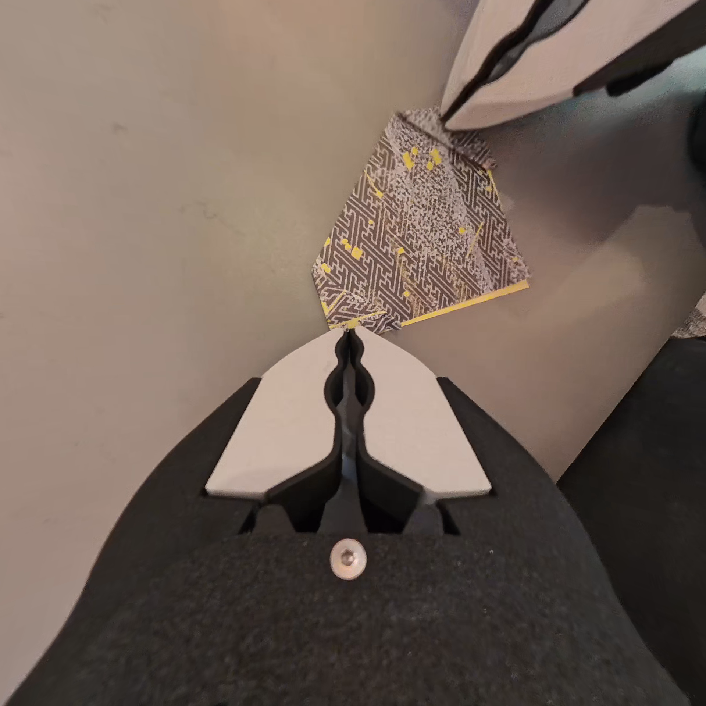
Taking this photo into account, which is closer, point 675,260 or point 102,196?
point 102,196

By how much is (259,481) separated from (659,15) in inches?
7.90

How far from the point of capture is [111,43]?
0.448 ft

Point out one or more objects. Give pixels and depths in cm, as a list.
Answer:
- beige tabletop (153,191): 13.6 cm
- patterned paper (416,236): 15.8 cm

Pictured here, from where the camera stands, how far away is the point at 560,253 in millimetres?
173

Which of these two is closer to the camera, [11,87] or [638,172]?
[11,87]

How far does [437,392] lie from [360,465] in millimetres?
33

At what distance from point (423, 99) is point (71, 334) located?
0.210m

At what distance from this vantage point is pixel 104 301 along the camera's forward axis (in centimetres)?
12.9

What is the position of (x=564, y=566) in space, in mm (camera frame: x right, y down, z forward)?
(37, 37, 52)

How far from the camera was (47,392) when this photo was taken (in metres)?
0.123

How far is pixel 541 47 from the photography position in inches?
4.87

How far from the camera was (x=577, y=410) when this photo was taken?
0.168m

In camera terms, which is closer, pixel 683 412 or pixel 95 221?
pixel 95 221

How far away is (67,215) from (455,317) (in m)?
0.186

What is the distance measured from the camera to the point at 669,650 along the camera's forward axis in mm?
115

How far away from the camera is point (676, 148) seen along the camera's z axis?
19.3cm

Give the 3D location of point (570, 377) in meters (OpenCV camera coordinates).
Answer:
(0.124, 0.014, 0.169)
